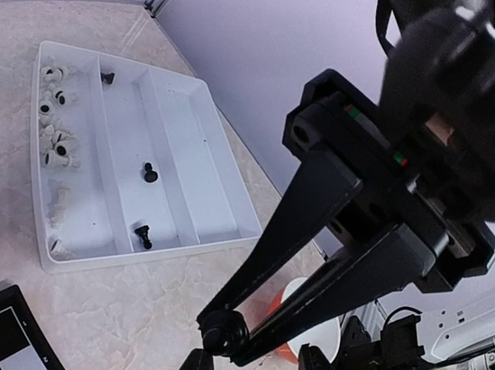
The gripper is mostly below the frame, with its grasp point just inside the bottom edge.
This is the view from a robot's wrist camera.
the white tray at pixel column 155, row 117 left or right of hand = Left.
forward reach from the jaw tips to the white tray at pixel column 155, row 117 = 33.3cm.
